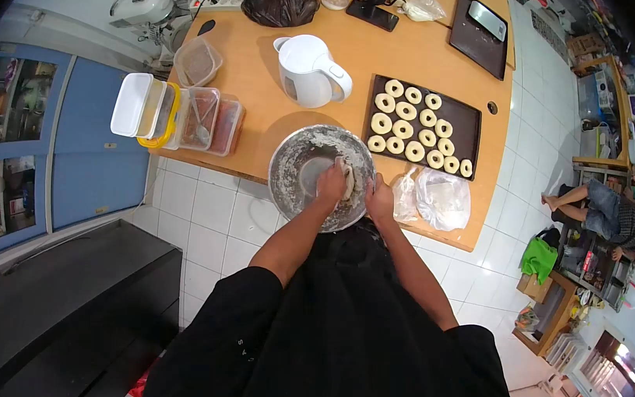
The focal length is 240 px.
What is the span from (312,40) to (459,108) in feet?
1.602

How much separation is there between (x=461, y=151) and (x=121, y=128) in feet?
3.029

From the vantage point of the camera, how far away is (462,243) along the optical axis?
67.2cm

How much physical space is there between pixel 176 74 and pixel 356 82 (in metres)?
0.576

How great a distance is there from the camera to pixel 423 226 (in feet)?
2.209

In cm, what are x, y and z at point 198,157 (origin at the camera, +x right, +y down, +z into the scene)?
(-36.7, -13.5, 67.5)

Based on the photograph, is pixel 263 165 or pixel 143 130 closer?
pixel 143 130

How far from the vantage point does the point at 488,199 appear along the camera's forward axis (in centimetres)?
65.8

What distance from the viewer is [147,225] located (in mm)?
1448

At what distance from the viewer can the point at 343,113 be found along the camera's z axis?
0.648 metres

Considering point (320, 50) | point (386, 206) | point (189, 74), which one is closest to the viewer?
point (320, 50)

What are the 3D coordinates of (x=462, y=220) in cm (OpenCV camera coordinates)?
(44.6, 5.7, 63.9)

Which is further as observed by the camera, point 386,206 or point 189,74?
point 189,74

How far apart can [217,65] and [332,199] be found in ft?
1.755

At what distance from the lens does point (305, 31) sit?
61.8cm

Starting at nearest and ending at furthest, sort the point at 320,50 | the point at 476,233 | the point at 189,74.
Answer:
1. the point at 320,50
2. the point at 189,74
3. the point at 476,233

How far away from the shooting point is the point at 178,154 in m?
0.663

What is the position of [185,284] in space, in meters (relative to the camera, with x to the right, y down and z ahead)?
(-0.993, 0.626, 1.519)

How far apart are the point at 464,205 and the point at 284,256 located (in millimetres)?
563

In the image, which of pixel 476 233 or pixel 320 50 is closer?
pixel 320 50

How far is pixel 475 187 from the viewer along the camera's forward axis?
2.114 ft

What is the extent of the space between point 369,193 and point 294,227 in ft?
0.722

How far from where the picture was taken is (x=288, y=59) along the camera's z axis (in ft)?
1.463
